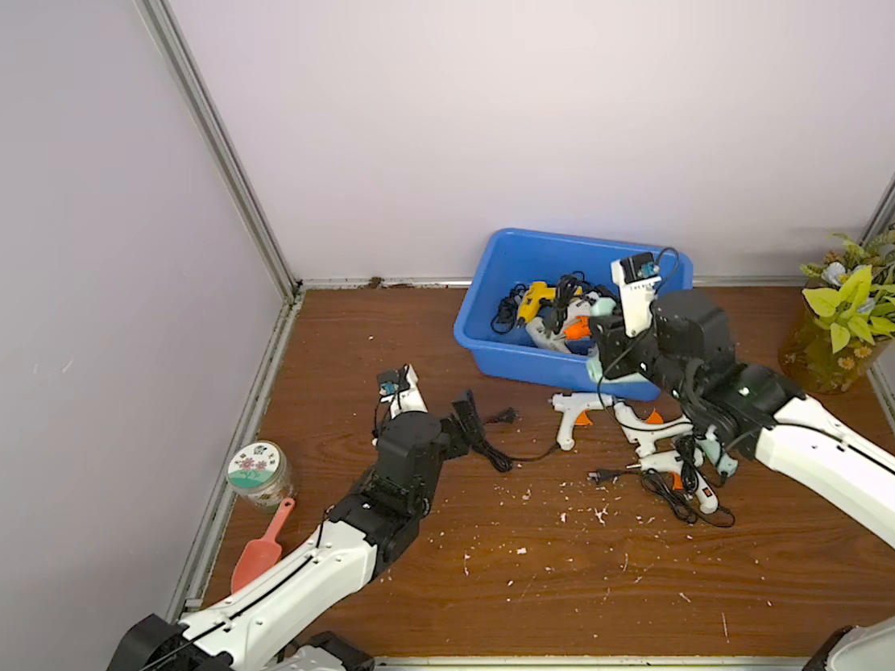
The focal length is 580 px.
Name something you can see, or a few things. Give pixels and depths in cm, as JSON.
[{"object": "black power plug cable", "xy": [466, 420], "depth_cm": 77.0}, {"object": "potted green plant", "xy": [862, 299], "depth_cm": 88.4}, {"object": "glass jar floral lid", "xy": [260, 471], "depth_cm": 88.1}]
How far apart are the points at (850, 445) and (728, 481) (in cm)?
46.7
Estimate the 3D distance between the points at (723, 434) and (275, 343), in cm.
97.5
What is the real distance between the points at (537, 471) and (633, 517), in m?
0.17
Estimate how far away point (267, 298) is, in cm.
124.6
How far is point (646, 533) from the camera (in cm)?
89.8
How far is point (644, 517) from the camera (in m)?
0.92
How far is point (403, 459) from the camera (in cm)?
61.5
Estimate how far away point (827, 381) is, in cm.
105.4
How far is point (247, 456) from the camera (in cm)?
89.8
